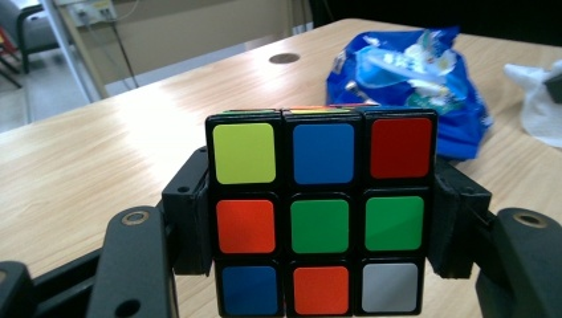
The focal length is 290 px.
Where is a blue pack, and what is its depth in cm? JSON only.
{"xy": [399, 69], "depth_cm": 25.6}
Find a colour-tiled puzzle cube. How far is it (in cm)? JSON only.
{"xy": [321, 170], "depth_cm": 7.6}
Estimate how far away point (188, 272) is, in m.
0.076
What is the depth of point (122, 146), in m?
0.289
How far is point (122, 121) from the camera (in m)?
0.333
